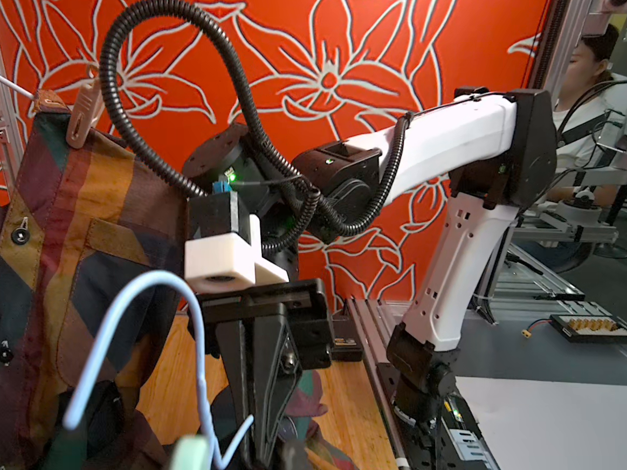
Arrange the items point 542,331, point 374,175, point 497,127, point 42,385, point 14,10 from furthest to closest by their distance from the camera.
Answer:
1. point 542,331
2. point 14,10
3. point 497,127
4. point 374,175
5. point 42,385

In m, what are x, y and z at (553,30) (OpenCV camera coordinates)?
(0.387, -0.317, 0.712)

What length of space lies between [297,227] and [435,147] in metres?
0.166

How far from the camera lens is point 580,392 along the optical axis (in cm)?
71.4

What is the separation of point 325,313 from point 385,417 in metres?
0.423

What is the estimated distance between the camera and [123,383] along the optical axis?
0.323 m

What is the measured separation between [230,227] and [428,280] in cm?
40.4

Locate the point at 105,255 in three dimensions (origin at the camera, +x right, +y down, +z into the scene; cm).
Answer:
(-16.7, 1.5, 26.5)

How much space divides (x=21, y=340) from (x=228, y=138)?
0.220m

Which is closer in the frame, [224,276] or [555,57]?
[224,276]

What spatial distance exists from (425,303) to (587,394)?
38.8 cm

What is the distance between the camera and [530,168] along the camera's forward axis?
44.2 cm

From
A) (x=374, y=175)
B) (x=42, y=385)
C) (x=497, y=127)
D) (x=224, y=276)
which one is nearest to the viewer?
(x=224, y=276)

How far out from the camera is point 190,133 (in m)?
0.709

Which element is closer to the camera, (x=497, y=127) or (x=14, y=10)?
(x=497, y=127)

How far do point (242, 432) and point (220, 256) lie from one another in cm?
9.7

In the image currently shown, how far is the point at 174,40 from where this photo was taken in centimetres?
64.6

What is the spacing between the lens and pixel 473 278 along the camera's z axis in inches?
20.08

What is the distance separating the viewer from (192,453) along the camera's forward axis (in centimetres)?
7.5

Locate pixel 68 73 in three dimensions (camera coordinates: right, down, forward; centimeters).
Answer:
(-47.4, -29.5, 63.4)

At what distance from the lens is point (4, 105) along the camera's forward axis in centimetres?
61.5

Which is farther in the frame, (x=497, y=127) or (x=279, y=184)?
(x=497, y=127)

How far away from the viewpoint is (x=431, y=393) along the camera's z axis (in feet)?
1.830
